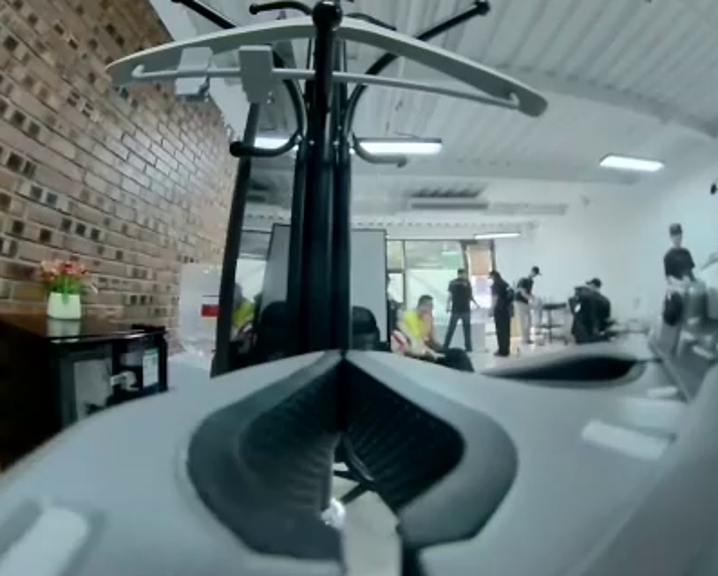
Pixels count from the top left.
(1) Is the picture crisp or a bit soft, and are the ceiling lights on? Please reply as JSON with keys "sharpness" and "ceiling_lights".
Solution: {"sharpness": "a bit soft", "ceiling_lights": "on"}
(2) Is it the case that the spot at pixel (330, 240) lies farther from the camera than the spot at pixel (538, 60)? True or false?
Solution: False
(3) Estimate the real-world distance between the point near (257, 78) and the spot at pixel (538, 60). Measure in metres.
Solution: 2.32 m
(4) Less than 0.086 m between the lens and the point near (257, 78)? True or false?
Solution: False
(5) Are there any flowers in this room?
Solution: Yes, in a white pot.
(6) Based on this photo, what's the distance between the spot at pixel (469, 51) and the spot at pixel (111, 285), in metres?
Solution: 2.42 m
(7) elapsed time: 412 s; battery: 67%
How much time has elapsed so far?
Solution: 412 s
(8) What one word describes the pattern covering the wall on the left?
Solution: Brick
